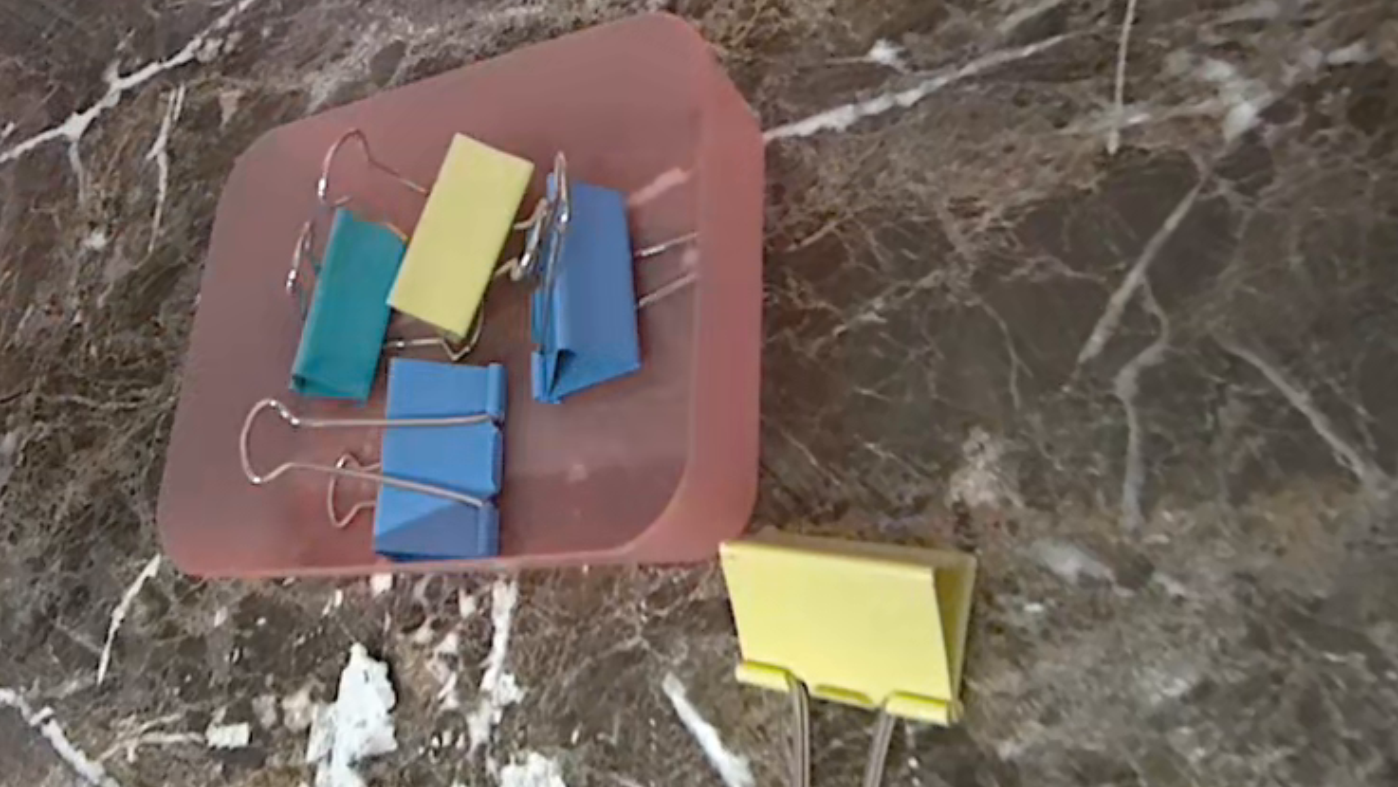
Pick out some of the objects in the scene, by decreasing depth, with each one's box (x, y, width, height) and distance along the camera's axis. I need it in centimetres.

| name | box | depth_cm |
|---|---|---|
| blue binder clip | [286, 129, 137, 275] | 38.9 |
| yellow binder clip | [391, 135, 144, 208] | 35.8 |
| blue binder clip | [374, 358, 132, 203] | 34.5 |
| blue binder clip | [529, 159, 167, 243] | 34.0 |
| pink plastic tray | [157, 13, 606, 564] | 33.2 |

